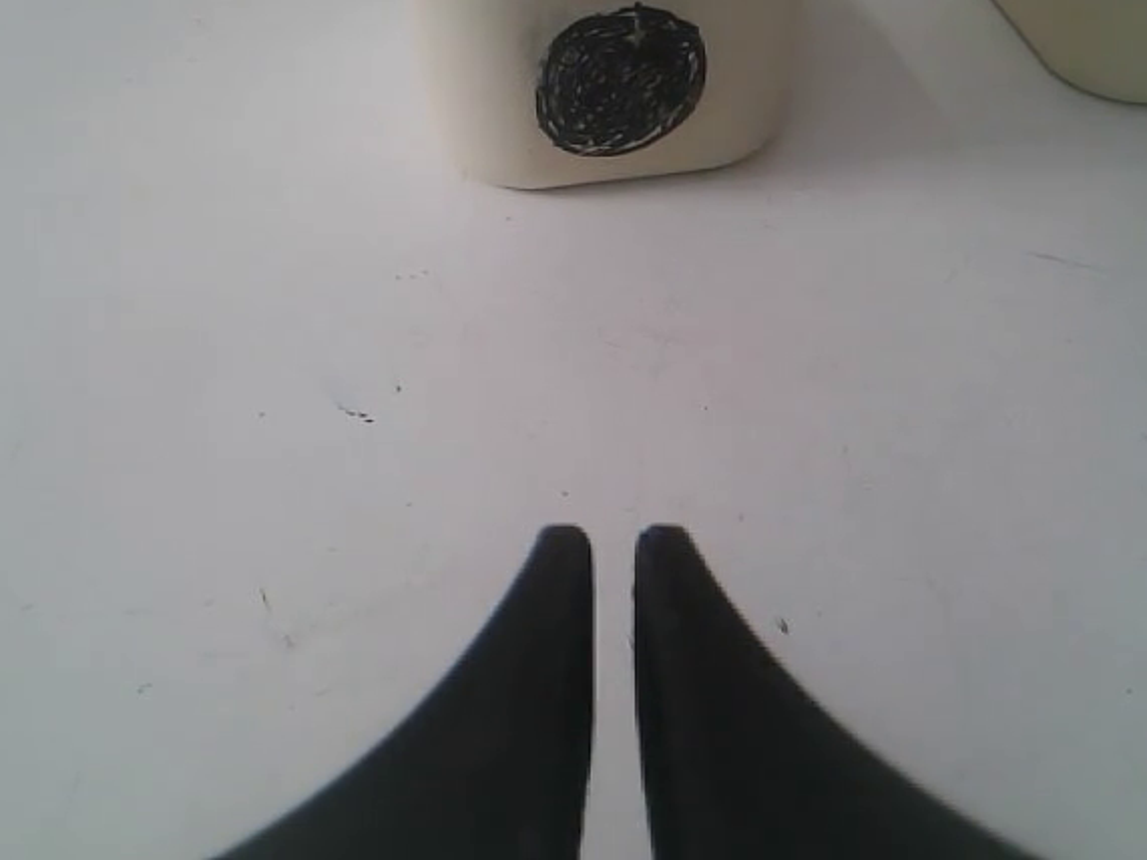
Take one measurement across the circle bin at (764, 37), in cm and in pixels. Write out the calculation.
Actual size ≈ 14.5 cm
Edge pixels: (418, 43), (794, 43)
Size in pixels = 794 − 418 = 376 px
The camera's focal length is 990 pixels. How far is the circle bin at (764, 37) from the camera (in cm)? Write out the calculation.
Depth = focal length × actual size ÷ size in pixels = 990 × 14.5 ÷ 376 = 38.2 cm
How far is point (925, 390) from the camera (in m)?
0.328
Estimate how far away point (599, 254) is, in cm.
38.4
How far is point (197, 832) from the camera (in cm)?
22.2
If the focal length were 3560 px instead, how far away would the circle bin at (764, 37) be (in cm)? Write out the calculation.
Depth = focal length × actual size ÷ size in pixels = 3560 × 14.5 ÷ 376 = 137.3 cm
